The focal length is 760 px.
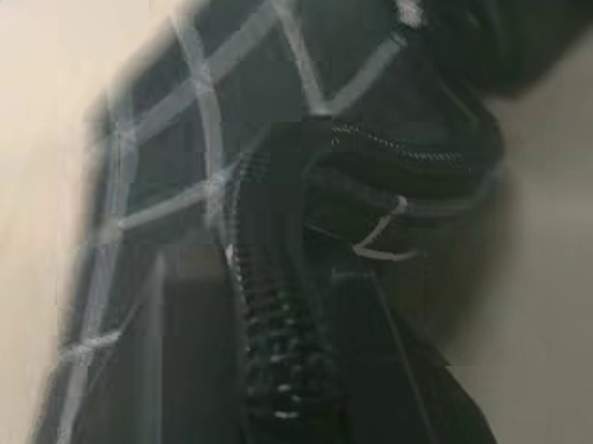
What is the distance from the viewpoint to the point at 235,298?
0.229 feet

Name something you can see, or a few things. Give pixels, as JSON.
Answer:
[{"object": "zipper band", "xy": [285, 309]}]

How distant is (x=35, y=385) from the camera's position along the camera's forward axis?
0.23 m

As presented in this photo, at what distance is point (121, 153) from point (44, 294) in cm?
6.7

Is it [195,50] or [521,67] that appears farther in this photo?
[195,50]

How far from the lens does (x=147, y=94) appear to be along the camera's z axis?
0.22 metres

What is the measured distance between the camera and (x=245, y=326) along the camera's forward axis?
0.07m

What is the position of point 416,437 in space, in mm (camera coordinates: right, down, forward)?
(9, 18, 63)

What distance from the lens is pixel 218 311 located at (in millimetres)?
69

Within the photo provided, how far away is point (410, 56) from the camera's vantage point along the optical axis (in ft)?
0.46

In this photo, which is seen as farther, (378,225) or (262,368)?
(378,225)

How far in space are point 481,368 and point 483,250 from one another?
2.1cm

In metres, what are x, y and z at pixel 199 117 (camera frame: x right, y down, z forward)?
(-0.025, -0.027, 0.193)

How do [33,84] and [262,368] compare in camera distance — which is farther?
[33,84]

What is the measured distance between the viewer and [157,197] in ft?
0.63

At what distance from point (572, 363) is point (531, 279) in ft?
0.05

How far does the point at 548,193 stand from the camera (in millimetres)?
137

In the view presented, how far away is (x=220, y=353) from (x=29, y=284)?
8.84 inches
